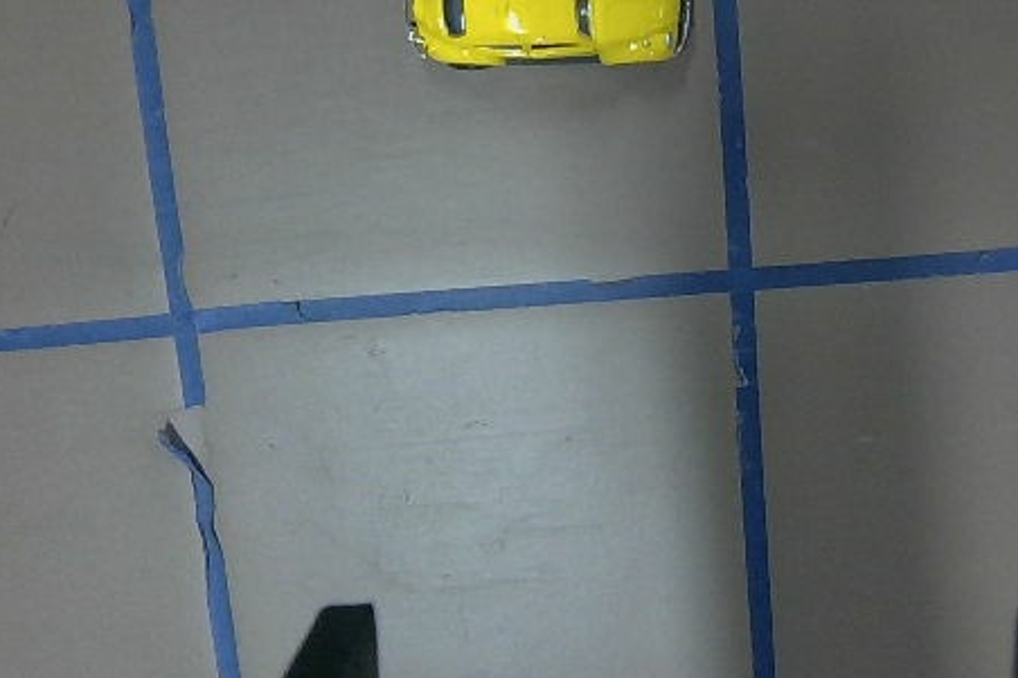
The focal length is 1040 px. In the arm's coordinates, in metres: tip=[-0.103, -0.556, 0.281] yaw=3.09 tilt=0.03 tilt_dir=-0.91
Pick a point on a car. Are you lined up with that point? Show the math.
Car: at (489, 5)
Where the gripper would land: (654, 327)
Offset right in the picture ≈ -0.061 m
Offset up in the picture ≈ 0.132 m
Picture right, in the arm's axes = (cos(yaw), sin(yaw)) = (cos(3.09), sin(3.09)) = (-0.999, 0.052)
Picture up, in the arm's axes = (-sin(yaw), cos(yaw)) = (-0.052, -0.999)
Move = offset right * picture right + offset up * picture up = -0.061 * (-0.999, 0.052) + 0.132 * (-0.052, -0.999) = (0.054, -0.135) m
Target = tip + move = (-0.103, -0.556) + (0.054, -0.135) = (-0.049, -0.691) m
Length of the move = sqrt(0.054^2 + (-0.135)^2) = 0.145 m
Lined up (within 0.02 m)? 0.145 >= 0.02, so no
